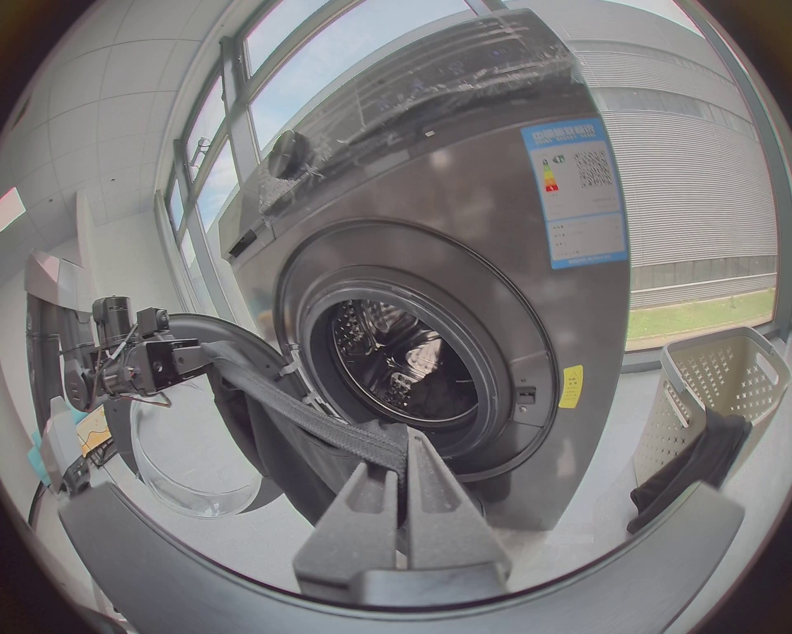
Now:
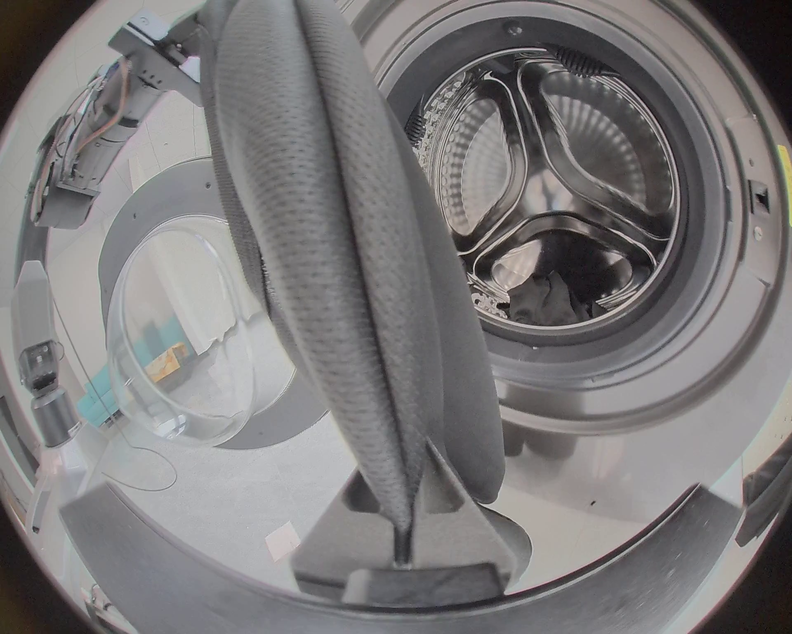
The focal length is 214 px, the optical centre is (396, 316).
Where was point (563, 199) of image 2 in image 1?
hidden
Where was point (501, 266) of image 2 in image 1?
[411, 354]
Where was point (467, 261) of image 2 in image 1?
[387, 351]
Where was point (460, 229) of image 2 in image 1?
[380, 329]
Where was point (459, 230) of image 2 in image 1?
[379, 329]
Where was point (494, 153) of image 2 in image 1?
hidden
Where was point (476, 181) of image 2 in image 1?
hidden
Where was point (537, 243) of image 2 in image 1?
[434, 343]
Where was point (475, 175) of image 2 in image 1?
hidden
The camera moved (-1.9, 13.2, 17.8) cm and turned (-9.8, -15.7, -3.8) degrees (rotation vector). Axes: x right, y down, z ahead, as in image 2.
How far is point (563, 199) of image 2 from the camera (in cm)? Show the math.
Match in image 1: hidden, so can't triangulate
Depth by eye: about 27.7 cm
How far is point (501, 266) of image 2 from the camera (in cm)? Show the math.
Match in image 1: (411, 354)
Lens distortion: too large to triangulate
Depth by eye: about 44.3 cm
